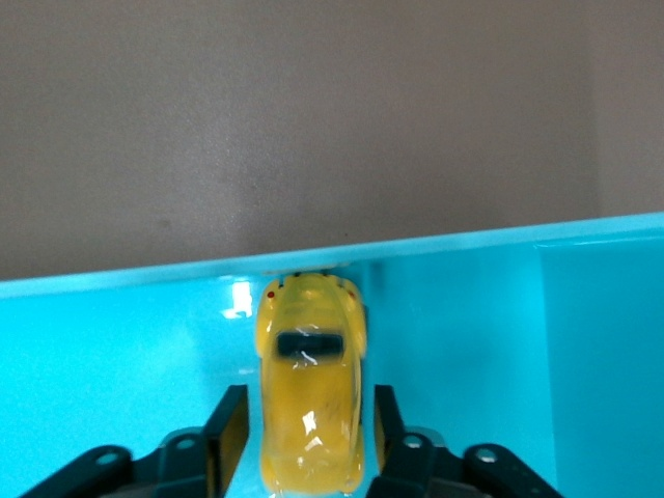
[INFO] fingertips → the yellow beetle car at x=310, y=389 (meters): 0.032
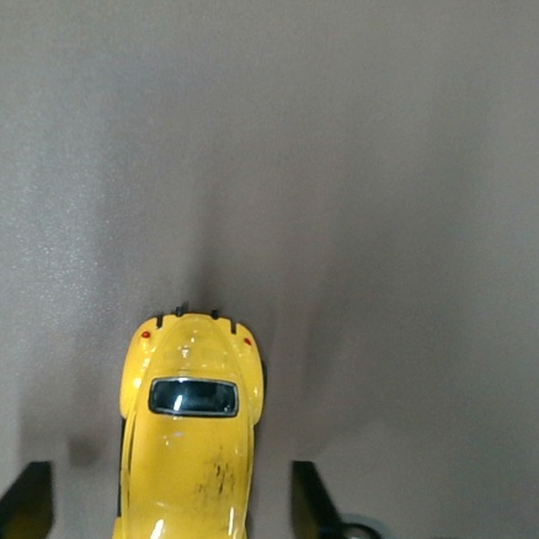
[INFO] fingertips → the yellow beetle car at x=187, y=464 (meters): 0.032
